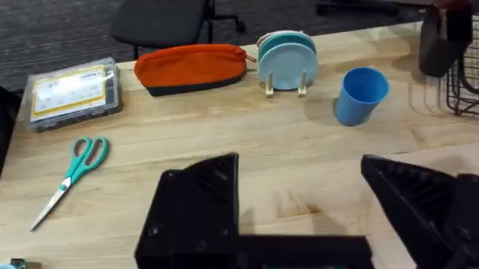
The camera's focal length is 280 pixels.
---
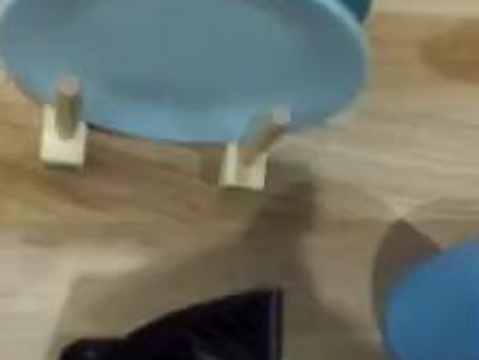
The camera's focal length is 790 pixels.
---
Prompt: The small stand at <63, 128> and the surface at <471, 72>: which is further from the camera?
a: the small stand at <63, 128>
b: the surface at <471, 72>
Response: b: the surface at <471, 72>

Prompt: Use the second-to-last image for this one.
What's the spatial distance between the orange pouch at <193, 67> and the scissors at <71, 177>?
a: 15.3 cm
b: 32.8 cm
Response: b: 32.8 cm

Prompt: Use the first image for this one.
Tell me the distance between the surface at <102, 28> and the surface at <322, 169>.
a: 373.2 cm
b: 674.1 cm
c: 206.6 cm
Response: c: 206.6 cm

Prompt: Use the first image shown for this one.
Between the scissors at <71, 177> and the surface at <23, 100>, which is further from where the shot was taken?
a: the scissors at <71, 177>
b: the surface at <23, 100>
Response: b: the surface at <23, 100>

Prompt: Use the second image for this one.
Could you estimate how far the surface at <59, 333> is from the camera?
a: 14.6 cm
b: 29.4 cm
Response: b: 29.4 cm

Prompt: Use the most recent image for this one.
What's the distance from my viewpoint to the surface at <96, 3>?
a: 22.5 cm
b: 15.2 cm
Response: a: 22.5 cm

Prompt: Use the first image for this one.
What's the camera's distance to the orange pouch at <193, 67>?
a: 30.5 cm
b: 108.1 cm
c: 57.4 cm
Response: c: 57.4 cm

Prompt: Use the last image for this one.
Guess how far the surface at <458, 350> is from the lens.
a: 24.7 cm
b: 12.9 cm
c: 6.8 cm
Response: a: 24.7 cm

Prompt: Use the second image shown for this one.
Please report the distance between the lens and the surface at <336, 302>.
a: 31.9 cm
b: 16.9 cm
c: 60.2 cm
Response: a: 31.9 cm

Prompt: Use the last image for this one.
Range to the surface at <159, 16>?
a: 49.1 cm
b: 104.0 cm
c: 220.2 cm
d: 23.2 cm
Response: d: 23.2 cm

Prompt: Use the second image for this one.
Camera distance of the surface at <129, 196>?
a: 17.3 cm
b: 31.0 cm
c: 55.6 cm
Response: b: 31.0 cm

